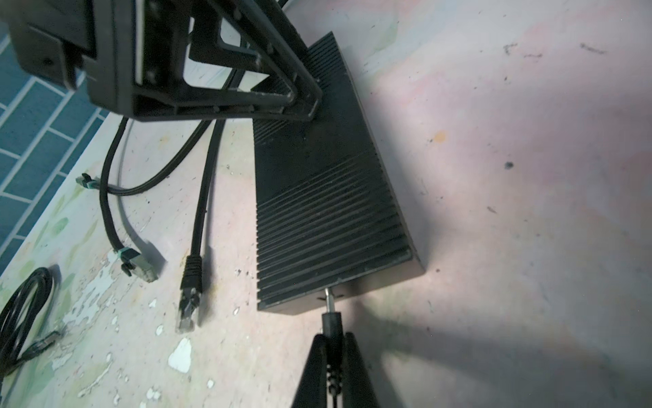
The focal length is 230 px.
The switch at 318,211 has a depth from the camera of 10.3cm.
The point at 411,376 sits 8.6cm from the camera.
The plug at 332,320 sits 8.9cm from the camera.
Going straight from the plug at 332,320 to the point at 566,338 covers 7.6cm.
